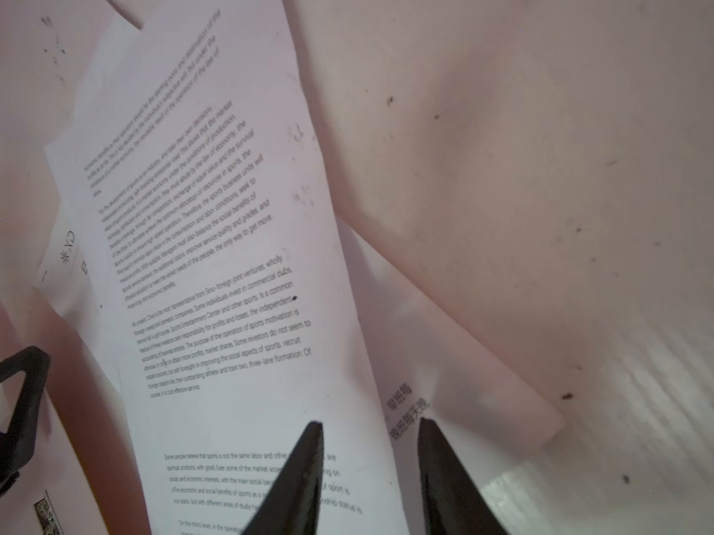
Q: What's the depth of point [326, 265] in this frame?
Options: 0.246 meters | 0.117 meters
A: 0.117 meters
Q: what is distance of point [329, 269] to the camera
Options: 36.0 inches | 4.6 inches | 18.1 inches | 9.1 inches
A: 4.6 inches
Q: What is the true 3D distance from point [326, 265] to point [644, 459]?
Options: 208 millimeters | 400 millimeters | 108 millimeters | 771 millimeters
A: 108 millimeters
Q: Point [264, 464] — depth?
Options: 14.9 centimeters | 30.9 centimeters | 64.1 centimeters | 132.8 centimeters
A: 14.9 centimeters
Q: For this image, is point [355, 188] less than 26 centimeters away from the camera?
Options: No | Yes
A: Yes
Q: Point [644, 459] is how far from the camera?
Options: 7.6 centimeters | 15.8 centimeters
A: 7.6 centimeters
